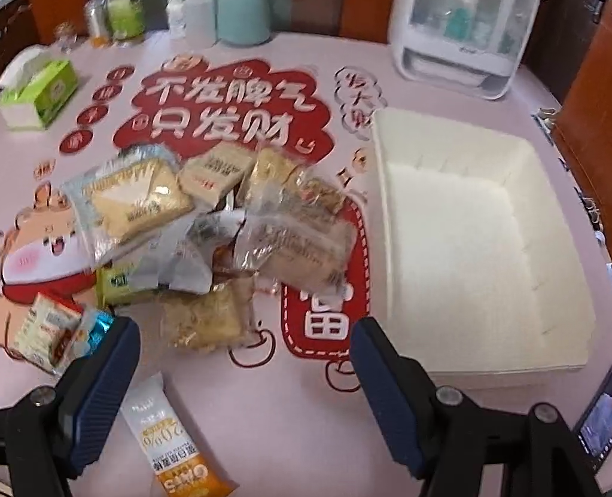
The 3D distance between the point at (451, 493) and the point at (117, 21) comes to 85.2 centimeters.
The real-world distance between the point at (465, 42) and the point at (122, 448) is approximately 77.5 centimeters.
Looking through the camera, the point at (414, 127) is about 44.2 centimeters away.
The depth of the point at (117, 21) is 58.4 centimeters.
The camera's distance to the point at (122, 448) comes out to 26.3 centimeters.
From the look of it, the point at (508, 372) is 26.1 centimeters from the camera.
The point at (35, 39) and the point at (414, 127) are 198.9 centimeters apart.
